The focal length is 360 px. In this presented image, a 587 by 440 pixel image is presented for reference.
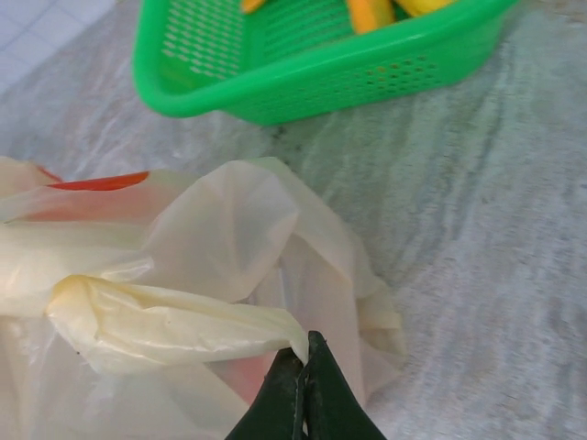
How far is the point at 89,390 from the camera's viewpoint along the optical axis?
123mm

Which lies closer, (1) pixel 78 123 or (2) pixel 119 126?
(2) pixel 119 126

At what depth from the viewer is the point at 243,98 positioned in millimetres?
211

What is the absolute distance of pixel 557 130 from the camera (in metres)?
0.202

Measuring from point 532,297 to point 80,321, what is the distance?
20.6cm

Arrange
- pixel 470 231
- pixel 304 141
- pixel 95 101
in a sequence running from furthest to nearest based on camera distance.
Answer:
pixel 95 101
pixel 304 141
pixel 470 231

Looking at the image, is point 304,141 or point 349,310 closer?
point 349,310

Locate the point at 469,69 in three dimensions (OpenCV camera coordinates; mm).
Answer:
(106, -93, 220)

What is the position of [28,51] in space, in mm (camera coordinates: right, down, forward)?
(-463, -291, 613)

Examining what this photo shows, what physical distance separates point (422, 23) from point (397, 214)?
11.6 cm

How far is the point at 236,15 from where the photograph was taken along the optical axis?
32.5 cm

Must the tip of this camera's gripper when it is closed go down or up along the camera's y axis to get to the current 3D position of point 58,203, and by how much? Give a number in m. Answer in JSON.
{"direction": "up", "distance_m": 0.041}

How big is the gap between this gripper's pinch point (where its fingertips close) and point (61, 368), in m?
0.089

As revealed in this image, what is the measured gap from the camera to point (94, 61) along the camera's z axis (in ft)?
1.638

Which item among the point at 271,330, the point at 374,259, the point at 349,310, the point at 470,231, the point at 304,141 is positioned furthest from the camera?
the point at 304,141

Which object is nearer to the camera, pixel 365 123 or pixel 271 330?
pixel 271 330

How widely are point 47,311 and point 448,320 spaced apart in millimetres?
193

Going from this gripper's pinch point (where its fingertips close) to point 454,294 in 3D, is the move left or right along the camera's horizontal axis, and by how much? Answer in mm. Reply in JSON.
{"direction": "right", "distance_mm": 90}

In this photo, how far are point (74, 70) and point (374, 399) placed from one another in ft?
1.931

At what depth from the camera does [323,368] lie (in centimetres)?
7.1

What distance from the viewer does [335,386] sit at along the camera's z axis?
0.212 feet

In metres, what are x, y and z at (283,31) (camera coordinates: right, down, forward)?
(-0.012, -0.170, 0.321)

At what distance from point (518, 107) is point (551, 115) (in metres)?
0.018

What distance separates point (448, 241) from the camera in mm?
216

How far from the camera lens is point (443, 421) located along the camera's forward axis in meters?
0.195

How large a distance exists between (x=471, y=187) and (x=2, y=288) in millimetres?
225

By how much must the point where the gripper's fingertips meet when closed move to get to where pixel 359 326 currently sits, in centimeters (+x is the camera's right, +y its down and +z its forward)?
(3.7, 3.1, 12.8)
